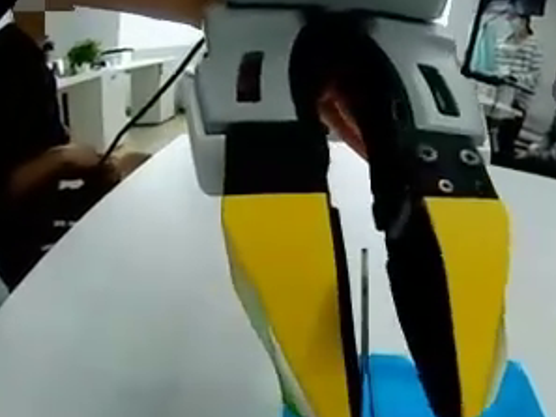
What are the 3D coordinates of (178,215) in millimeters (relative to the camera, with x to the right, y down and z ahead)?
(-112, 5, 436)

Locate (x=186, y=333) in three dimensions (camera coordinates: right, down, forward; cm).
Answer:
(-6.7, 8.4, 26.5)

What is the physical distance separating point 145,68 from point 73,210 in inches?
136.23

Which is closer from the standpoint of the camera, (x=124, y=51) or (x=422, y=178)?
(x=422, y=178)

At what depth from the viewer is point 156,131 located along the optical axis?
391.8 centimetres

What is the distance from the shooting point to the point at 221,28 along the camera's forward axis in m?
0.12

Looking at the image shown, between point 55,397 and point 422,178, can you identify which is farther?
point 55,397

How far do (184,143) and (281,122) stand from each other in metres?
0.66

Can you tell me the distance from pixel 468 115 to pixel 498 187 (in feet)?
1.86

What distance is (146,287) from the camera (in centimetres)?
31.4

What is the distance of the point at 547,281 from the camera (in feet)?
1.08

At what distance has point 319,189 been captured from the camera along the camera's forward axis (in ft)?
0.27

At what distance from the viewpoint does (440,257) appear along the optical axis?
0.08 metres

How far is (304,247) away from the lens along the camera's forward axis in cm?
7.5

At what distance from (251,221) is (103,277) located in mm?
296

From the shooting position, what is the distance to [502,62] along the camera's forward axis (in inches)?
61.38

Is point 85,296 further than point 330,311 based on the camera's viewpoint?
Yes

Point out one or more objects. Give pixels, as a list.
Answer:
- tweezers (365, 359)
